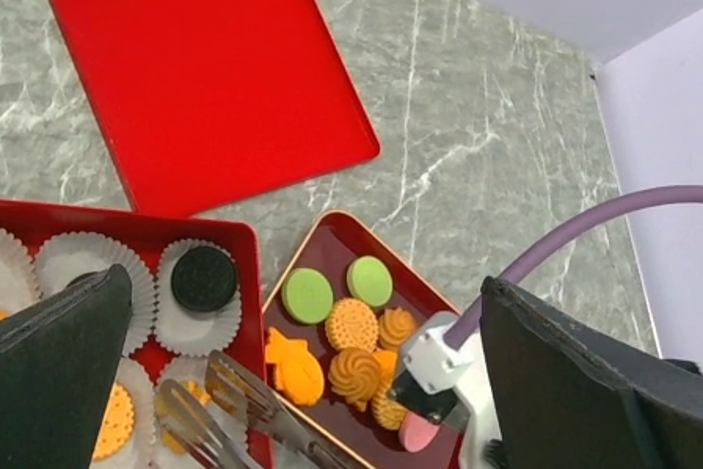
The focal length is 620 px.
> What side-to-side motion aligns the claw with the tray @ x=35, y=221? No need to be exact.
Left: 17 centimeters.
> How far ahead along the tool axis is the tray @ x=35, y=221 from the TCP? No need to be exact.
14 centimeters.
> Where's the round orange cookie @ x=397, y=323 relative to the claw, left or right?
Right.
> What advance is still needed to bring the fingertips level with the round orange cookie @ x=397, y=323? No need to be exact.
18 centimeters.
